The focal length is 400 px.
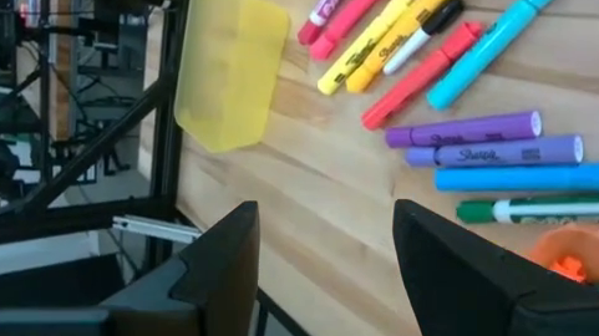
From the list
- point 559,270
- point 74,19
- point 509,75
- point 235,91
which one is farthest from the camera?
point 74,19

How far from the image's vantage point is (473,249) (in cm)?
7.7

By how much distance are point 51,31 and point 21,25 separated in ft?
0.308

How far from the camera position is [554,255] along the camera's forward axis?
0.862ft

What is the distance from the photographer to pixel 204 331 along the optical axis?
0.062 metres

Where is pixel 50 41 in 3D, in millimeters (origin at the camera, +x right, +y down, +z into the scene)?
(-882, -448, 1396)

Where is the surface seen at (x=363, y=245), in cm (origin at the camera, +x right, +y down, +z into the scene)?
(6.2, 7.6, 40.0)

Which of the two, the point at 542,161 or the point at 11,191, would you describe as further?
the point at 11,191

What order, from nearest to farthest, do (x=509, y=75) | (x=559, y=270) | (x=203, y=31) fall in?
1. (x=559, y=270)
2. (x=509, y=75)
3. (x=203, y=31)

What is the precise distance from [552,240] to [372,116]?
0.172m

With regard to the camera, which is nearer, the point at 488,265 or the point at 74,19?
the point at 488,265

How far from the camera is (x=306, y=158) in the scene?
17.80 inches

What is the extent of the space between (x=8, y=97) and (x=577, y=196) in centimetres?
226.2

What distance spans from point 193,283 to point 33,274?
3.827 m

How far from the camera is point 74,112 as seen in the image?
1.531 m

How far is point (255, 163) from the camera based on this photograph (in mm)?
527

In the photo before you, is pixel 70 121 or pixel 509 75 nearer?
pixel 509 75

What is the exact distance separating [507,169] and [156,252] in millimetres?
644

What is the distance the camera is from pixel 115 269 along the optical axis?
3.470 m

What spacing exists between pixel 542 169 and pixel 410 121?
0.113 meters

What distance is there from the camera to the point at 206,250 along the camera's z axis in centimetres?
7.7

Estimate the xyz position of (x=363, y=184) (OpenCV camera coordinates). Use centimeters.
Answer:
(6.1, 1.6, 39.4)

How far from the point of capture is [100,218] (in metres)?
0.635
